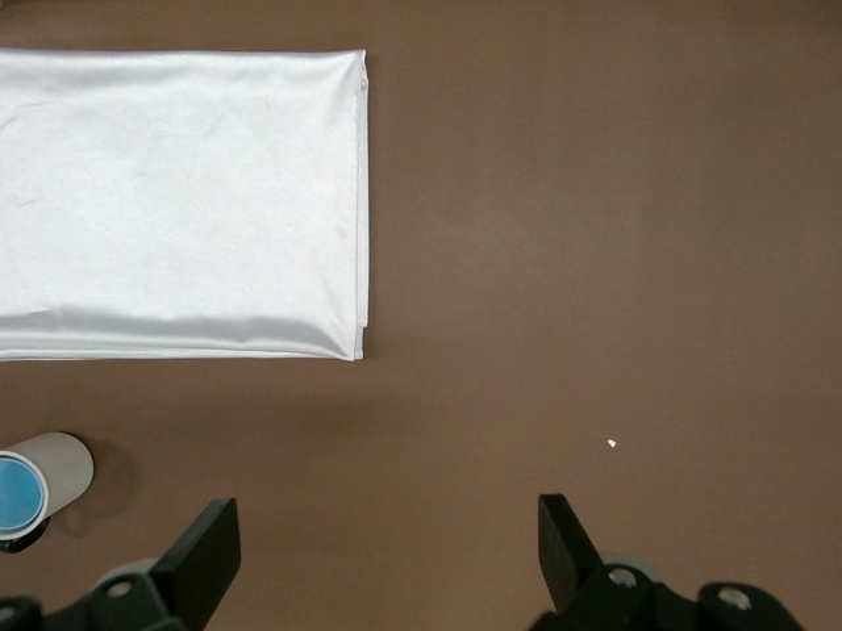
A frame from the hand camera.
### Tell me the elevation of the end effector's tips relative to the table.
about 43.8 centimetres

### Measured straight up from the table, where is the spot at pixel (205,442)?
about 0.0 centimetres

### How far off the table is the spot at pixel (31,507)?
about 8.7 centimetres

